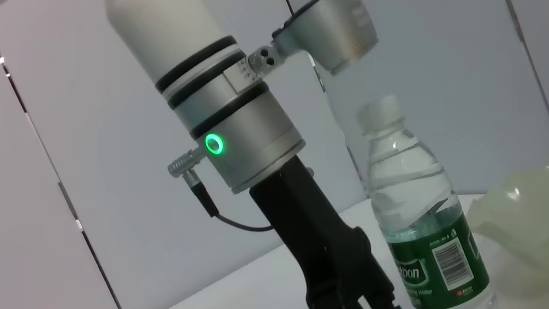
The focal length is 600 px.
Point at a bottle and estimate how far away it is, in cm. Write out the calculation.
Pixel: (421, 219)
Endpoints: (384, 236), (460, 204)
Apparent size = √((460 − 384)² + (236 − 204)²) = 82 px
True size ≈ 5.7 cm
Distance from the camera = focal length × true size / apparent size = 600 × 5.7 / 82 = 41.7 cm
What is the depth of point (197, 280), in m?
0.841
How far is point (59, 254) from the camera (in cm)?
77.2
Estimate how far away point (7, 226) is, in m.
0.749
